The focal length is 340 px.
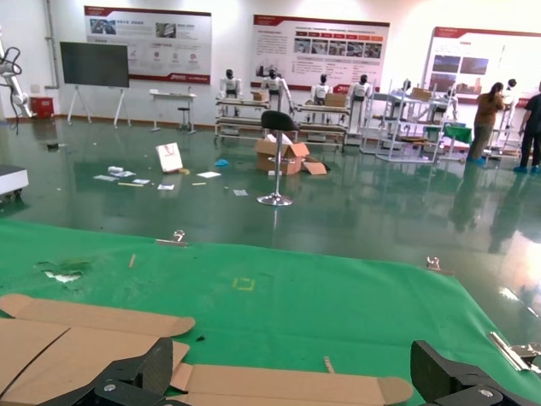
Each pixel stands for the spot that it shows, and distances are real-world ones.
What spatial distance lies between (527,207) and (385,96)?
2.41 meters

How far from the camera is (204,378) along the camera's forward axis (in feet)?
1.37

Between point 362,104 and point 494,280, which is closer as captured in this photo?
point 494,280

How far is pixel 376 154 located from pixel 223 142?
235.6 centimetres

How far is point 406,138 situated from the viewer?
4.95 meters

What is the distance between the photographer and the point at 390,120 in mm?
4929

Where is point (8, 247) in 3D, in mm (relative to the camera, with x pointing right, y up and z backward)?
(-555, -94, -701)

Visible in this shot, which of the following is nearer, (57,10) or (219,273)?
(219,273)

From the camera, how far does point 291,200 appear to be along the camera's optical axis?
3297mm

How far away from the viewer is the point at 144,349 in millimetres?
443

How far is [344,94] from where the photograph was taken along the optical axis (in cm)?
501.1

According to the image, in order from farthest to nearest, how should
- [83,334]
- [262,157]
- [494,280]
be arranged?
[262,157]
[494,280]
[83,334]

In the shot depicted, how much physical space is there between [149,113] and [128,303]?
5534 mm

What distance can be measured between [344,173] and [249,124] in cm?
184.7

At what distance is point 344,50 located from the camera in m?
4.82

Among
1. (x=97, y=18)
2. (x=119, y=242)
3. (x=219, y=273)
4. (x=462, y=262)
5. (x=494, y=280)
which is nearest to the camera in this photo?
(x=219, y=273)

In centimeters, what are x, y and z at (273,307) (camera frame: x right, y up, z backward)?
(0.6, -17.7, -56.8)

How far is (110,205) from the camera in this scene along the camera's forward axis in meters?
2.91

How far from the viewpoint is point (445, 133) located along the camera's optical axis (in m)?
4.67

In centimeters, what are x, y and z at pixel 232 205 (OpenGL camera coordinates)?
(-34.7, -2.3, -309.5)

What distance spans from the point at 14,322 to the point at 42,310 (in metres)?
0.04

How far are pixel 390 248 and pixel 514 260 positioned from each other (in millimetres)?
846

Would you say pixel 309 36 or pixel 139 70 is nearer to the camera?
pixel 309 36
